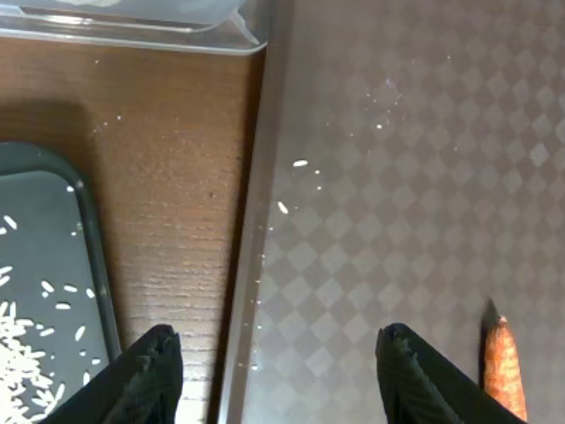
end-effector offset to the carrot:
0.12 meters right, 0.13 meters down, 0.10 meters forward
